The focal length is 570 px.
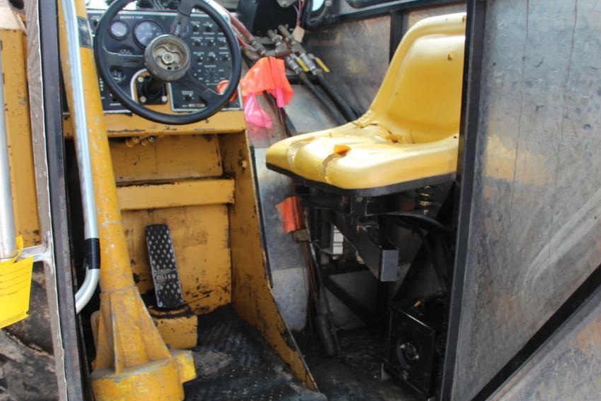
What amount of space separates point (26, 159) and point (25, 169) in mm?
21

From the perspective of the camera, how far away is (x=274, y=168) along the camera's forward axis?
1.99 m

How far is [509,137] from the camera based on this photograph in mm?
1238

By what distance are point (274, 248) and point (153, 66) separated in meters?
0.83

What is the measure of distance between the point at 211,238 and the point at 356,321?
0.68m

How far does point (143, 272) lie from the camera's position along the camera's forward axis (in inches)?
84.4

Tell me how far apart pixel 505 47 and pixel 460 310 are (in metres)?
0.62

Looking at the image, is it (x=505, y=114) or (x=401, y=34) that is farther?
(x=401, y=34)

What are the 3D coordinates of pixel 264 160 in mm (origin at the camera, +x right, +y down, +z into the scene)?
(-143, -158, 2261)

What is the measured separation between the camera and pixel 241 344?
2.01 meters

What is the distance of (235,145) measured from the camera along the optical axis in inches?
82.1

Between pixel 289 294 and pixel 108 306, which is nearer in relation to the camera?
pixel 108 306

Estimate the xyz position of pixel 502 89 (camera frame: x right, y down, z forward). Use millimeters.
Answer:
(435, -239, 1248)

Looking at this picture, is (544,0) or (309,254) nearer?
(544,0)

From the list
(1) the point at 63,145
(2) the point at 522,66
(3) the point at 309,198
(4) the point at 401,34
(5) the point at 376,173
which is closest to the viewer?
(1) the point at 63,145

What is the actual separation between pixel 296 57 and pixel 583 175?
76.5 inches

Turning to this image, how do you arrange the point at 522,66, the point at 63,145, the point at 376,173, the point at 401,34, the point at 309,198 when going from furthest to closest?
the point at 401,34 → the point at 309,198 → the point at 376,173 → the point at 522,66 → the point at 63,145

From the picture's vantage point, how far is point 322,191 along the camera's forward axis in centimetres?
184

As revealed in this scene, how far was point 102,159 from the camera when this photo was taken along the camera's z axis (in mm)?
1349

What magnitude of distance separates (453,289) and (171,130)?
3.37 ft

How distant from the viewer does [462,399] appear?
1.41 metres

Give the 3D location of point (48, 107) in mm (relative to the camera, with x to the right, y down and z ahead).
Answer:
(-402, -148, 892)

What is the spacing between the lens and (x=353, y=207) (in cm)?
164
